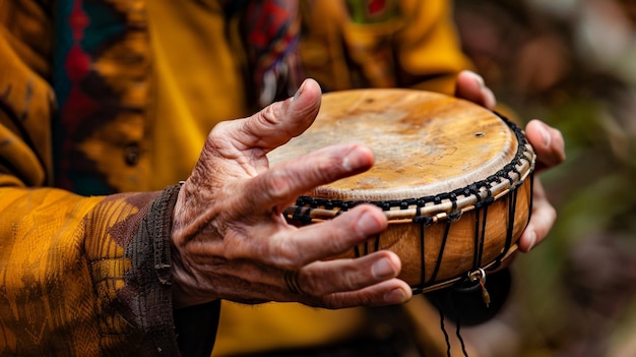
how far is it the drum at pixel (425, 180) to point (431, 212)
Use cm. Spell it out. three centimetres
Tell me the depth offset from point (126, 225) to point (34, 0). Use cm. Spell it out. seventeen centimetres
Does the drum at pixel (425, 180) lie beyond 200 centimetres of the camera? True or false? false
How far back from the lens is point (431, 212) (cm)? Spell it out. eighty-three centimetres
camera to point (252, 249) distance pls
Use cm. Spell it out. eighty centimetres
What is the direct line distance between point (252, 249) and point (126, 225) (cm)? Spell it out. fourteen centimetres
